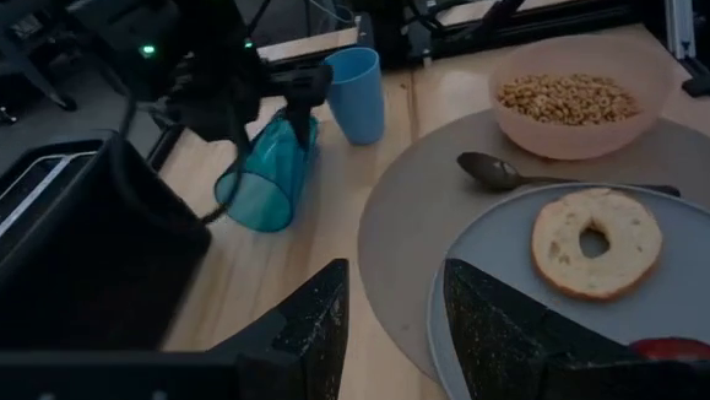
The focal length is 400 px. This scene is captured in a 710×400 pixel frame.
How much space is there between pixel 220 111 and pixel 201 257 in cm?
18.1

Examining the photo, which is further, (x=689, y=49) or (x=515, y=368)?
(x=689, y=49)

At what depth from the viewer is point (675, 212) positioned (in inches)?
12.95

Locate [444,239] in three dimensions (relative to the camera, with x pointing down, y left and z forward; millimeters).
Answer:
(39, -88, 389)

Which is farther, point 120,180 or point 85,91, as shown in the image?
point 85,91

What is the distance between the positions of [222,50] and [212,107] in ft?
0.17

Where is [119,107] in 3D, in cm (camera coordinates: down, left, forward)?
(-65.0, 165.5, 284.2)

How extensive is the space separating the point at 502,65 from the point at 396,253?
10.14 inches

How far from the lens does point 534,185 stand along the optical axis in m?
0.41

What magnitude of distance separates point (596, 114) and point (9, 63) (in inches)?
152.03

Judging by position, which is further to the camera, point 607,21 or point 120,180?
point 607,21

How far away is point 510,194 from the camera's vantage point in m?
0.41

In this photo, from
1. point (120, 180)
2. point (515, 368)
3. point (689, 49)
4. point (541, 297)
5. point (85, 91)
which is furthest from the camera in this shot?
point (85, 91)

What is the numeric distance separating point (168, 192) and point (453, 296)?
1.263ft

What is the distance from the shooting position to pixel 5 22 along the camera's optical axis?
2822mm

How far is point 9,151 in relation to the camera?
2809mm

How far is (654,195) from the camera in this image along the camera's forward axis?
0.34m

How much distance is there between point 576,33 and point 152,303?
0.66m

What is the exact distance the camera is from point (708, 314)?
10.84 inches

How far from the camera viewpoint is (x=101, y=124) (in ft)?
8.96

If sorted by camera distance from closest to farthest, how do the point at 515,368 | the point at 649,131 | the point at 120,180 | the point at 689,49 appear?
the point at 515,368
the point at 120,180
the point at 649,131
the point at 689,49

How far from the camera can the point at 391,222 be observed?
0.42 m

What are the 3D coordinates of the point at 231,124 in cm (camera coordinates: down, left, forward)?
(-6.8, 11.2, 36.6)
